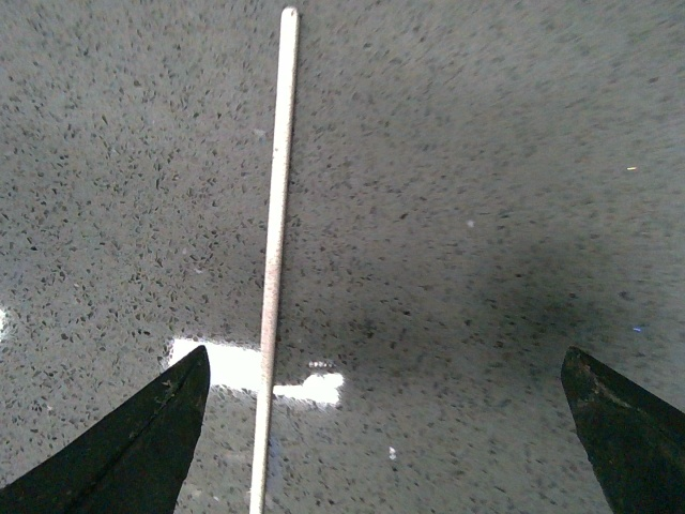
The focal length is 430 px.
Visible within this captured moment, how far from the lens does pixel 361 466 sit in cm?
18.4

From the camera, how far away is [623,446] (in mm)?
80

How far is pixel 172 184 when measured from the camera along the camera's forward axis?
0.189m

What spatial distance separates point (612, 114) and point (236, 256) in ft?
0.577

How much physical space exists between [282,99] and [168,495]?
0.514 feet

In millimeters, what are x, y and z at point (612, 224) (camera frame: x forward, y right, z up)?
(182, 116, 16)

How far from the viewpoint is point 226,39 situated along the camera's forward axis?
19.0 centimetres

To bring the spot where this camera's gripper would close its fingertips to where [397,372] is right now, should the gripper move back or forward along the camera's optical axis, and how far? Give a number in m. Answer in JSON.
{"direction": "forward", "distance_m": 0.084}

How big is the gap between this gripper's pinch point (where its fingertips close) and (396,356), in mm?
87

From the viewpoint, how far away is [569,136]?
18.4 cm

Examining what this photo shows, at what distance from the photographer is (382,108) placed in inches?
7.36

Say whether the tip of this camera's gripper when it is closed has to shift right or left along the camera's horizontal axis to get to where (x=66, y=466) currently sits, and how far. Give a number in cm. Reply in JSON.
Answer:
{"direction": "left", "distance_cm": 5.0}

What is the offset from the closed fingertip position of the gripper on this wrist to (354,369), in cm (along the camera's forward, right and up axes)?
(8.4, -0.3, -2.4)

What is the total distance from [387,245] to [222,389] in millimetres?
96

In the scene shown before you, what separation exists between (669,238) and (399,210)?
11.6 cm

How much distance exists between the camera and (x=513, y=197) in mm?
184

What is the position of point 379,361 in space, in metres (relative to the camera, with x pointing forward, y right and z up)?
(0.185, 0.016, -0.043)

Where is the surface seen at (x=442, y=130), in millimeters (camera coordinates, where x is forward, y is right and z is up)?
(186, 43, 58)

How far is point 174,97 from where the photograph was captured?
0.190 metres

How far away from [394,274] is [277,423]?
0.270ft

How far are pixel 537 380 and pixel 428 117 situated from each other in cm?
12.3

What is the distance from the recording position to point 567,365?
99 millimetres
